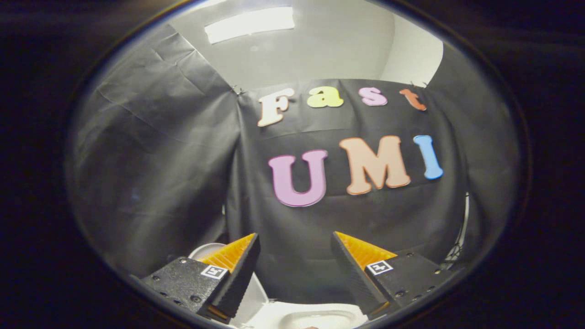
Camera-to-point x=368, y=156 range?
678 millimeters.

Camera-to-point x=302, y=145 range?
780 millimeters.

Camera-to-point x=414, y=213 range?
511 millimeters.

